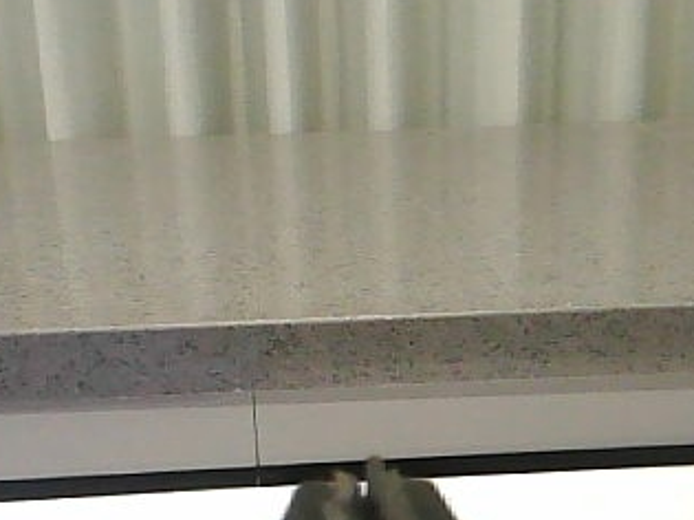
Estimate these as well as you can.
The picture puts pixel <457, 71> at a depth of forty-three inches.
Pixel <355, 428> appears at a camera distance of twenty-three inches.
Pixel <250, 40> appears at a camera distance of forty-four inches.
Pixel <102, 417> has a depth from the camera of twenty-three inches.
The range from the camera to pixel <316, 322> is twenty-two inches.
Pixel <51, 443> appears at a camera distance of twenty-three inches.
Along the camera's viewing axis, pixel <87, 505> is twenty-three inches out.
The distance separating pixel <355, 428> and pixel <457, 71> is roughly twenty-three inches.
